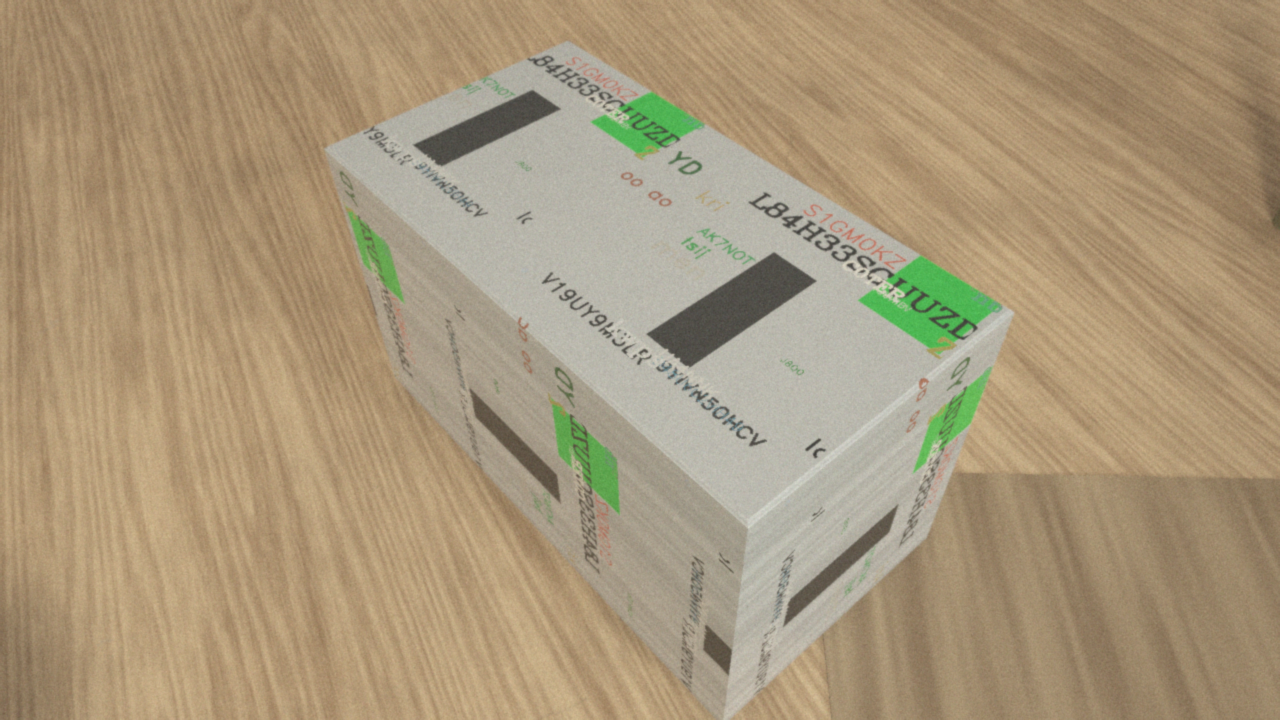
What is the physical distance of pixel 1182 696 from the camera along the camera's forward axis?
7.66 inches

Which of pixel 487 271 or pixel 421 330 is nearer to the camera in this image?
pixel 487 271

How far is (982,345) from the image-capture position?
0.164m

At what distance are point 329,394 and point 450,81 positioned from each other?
0.156 meters

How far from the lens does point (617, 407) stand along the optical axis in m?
0.152

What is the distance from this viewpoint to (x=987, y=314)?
164mm

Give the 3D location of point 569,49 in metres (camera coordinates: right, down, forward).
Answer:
(-0.017, -0.074, 0.226)

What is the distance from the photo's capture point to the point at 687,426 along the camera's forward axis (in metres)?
0.149

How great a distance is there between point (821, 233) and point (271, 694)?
14.7 cm

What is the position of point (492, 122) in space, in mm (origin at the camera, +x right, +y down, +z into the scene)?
(-32, -52, 206)

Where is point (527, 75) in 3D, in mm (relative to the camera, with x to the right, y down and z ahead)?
(-26, -66, 219)

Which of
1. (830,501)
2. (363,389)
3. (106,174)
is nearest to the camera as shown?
(830,501)

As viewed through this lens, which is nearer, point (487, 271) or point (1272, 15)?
point (487, 271)

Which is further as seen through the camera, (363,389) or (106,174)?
(106,174)

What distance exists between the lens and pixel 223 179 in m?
0.319

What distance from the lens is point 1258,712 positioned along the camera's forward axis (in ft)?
0.630

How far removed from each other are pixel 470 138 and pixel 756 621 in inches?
4.52

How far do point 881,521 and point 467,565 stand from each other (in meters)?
0.095

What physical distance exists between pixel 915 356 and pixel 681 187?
60 mm

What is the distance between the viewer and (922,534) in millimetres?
215

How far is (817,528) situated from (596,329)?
5.0 cm

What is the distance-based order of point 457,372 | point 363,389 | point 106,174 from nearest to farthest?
point 457,372
point 363,389
point 106,174

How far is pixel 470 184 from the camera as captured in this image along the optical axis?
191 mm
